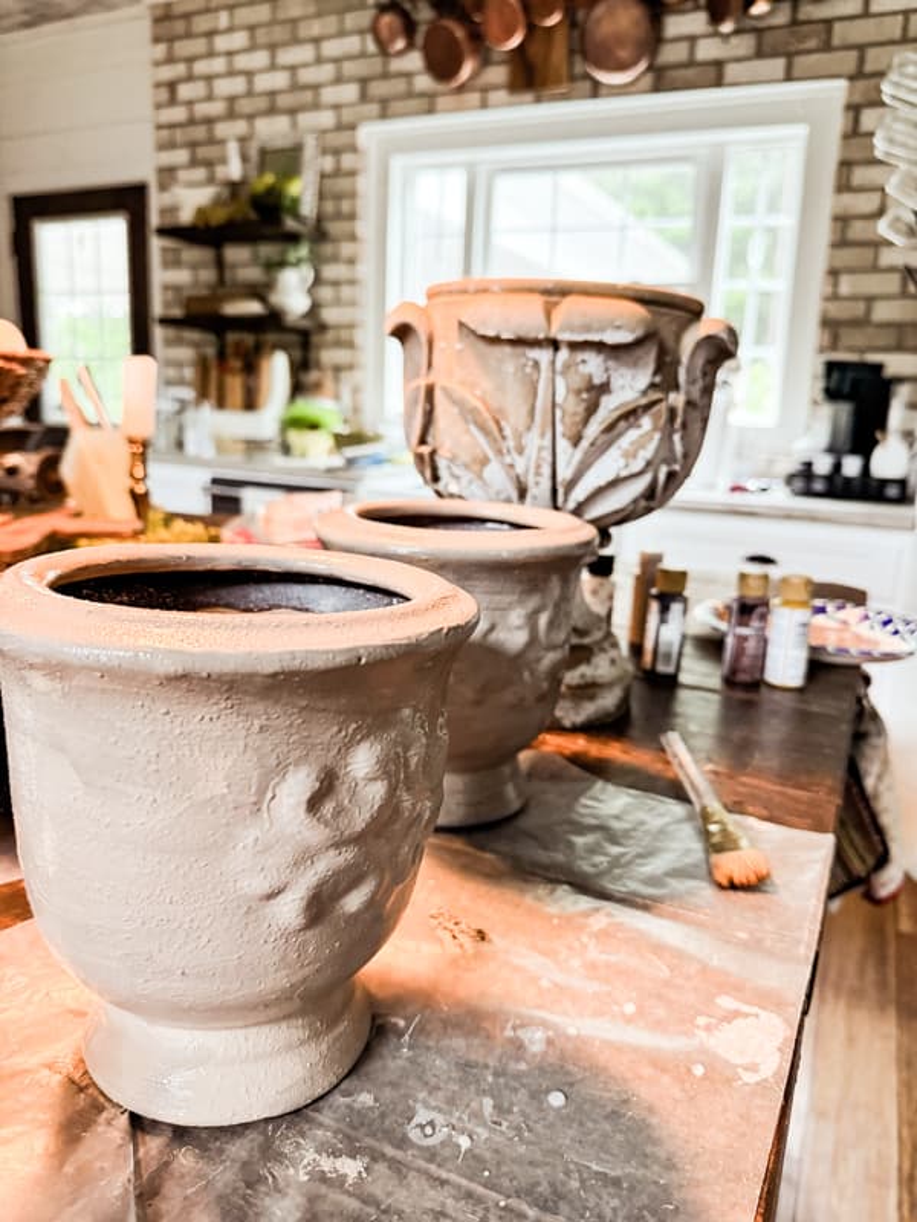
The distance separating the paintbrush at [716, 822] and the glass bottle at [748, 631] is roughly 0.4 metres.
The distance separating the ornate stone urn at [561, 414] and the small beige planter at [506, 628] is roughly 0.3 metres.
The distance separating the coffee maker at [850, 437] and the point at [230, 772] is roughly 2.5 metres.
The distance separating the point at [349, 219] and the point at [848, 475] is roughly 1.7 metres.
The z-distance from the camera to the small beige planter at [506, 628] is 1.0 metres.
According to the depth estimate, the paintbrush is 1.0 metres from the camera.
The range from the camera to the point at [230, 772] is 0.7 metres.
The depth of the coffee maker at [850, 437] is 3.0 metres.
